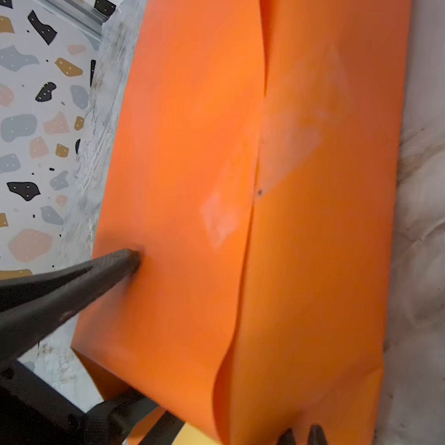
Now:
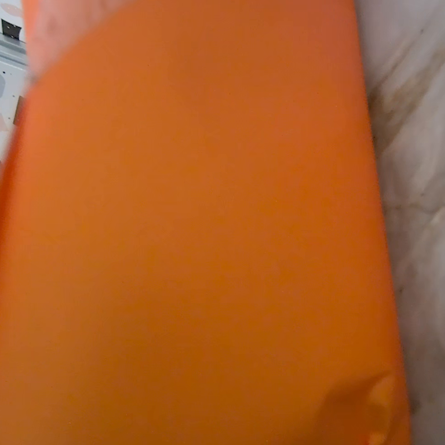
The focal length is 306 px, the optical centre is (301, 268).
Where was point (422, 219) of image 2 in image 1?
[405, 244]
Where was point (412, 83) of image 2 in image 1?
[411, 159]
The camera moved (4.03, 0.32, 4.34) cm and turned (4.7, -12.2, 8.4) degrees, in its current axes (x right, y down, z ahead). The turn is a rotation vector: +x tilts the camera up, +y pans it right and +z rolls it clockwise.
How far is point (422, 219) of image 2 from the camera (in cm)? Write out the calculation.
Match in image 1: (405, 244)
Lens distortion: small
With the camera's turn undone = (405, 244) rotated by (-4.7, 12.2, -8.4) degrees = (480, 247)
Shift in x = 480 - 422 = 58 px
Pixels from centre = 480 - 301 = 179 px
Depth = (focal length × move right - pixels from centre × move ahead) / shift = (306 × 4.03 - 179 × 4.34) / 58 = (1233.18 - 776.86) / 58 = 456.32 / 58 = 7.9 cm
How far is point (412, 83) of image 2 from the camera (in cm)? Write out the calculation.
Match in image 1: (411, 159)
Lens distortion: small, but non-square pixels can throw off triangulation
Estimated depth ≈ 8.2 cm
